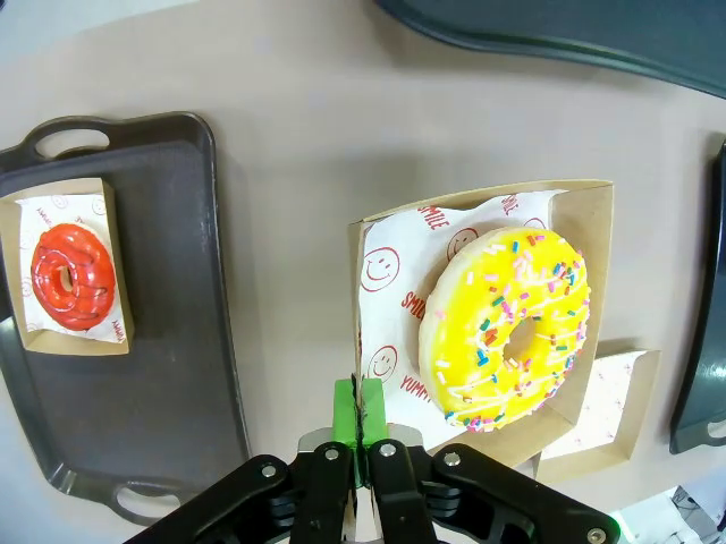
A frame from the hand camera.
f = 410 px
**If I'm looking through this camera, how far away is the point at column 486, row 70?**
About 293 mm.

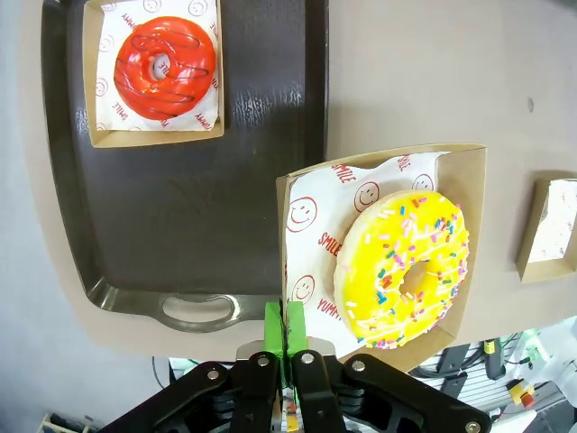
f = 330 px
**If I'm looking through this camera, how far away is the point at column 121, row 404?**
About 1866 mm.

